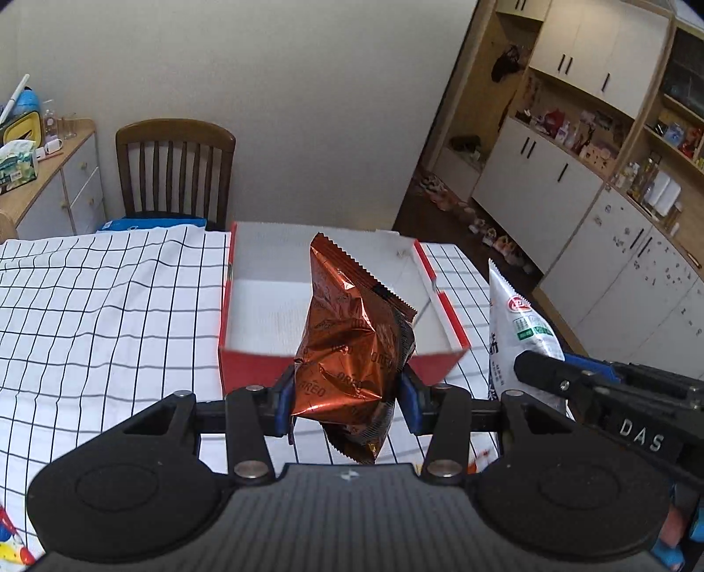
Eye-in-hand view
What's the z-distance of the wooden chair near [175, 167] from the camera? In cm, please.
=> 97.0
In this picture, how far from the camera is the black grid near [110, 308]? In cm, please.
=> 37.1
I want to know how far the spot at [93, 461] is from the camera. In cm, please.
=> 4.9
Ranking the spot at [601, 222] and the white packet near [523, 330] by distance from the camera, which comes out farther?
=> spot at [601, 222]
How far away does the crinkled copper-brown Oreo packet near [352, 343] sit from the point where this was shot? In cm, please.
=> 12.7
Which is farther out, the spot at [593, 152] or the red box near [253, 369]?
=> spot at [593, 152]
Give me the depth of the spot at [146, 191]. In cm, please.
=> 98.8
